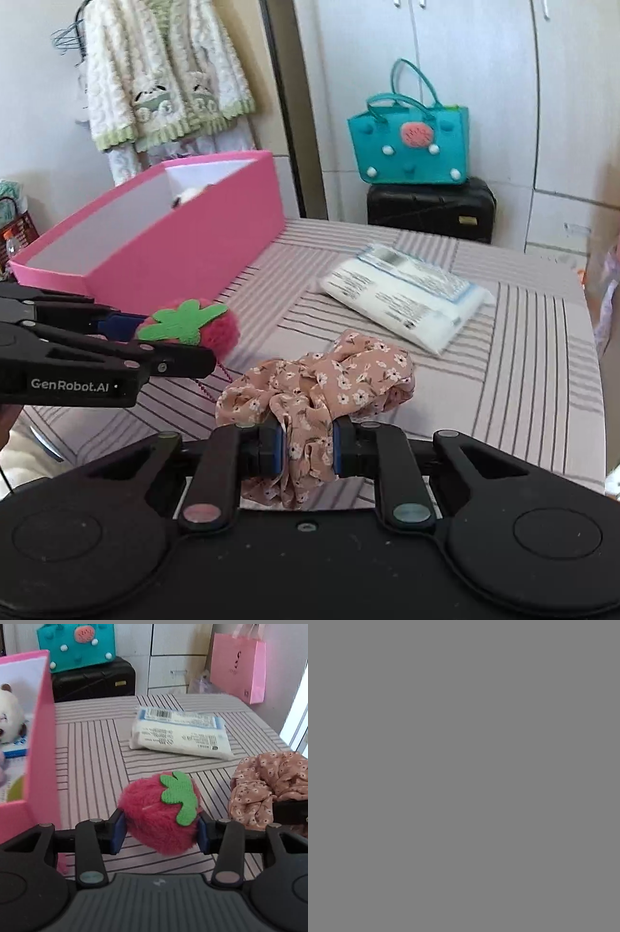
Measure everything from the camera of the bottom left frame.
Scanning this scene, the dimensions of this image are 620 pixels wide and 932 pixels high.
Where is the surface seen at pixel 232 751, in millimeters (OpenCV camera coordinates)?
(111, -37, 314)

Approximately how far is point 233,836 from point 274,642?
2.893 ft

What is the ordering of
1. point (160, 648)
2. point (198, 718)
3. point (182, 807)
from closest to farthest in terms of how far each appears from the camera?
point (182, 807) < point (198, 718) < point (160, 648)

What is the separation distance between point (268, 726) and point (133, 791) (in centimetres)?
34.3

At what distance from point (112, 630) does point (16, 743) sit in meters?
0.679

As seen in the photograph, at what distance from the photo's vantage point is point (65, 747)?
28.9 cm

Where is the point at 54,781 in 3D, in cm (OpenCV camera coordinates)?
(-10.0, 0.5, 21.8)

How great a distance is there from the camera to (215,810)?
9.46 inches

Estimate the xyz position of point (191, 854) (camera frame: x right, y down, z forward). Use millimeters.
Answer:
(34, 71, 204)

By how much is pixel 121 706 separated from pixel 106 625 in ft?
1.803

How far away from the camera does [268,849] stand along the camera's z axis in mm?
82

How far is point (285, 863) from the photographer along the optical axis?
63 millimetres

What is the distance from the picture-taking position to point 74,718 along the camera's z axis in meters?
0.337

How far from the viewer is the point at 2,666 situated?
25.3cm

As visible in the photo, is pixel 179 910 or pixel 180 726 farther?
pixel 180 726

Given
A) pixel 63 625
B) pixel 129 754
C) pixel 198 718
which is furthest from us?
pixel 63 625

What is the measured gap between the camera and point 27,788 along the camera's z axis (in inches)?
4.20

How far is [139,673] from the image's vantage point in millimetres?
1070

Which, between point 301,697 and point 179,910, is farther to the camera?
point 301,697

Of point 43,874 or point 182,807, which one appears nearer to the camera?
point 43,874

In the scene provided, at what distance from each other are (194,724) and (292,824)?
206mm

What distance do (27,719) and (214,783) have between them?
279 mm

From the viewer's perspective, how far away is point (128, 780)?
0.853ft
